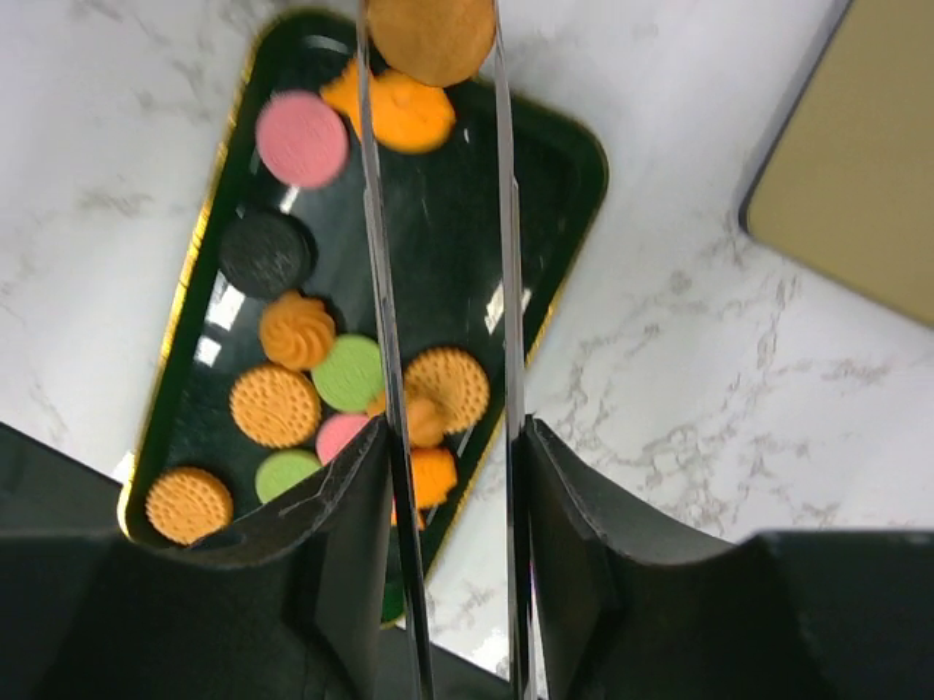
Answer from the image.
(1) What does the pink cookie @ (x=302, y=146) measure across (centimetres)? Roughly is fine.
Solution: 5 cm
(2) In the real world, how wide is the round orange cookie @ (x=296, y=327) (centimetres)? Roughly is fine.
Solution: 4 cm
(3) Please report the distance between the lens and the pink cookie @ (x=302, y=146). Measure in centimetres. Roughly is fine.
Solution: 28 cm
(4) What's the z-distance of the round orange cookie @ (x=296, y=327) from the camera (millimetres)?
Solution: 297 mm
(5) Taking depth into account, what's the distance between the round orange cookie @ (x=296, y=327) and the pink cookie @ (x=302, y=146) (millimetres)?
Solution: 91 mm
